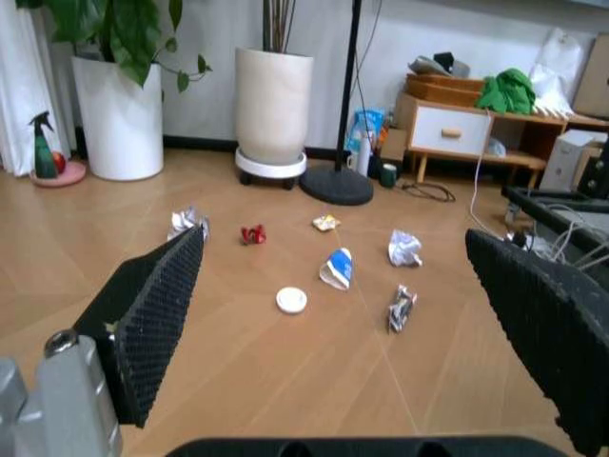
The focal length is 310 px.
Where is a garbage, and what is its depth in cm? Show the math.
Pixel: (404, 247)
Endpoints: (388, 248), (420, 248)
Apparent size = 420 - 388 = 32 px
True size ≈ 11.9 cm
Distance from the camera = focal length × true size / apparent size = 310 × 11.9 / 32 = 115.3 cm
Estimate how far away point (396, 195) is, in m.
1.74
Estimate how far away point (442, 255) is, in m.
1.28
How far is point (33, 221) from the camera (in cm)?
113.7
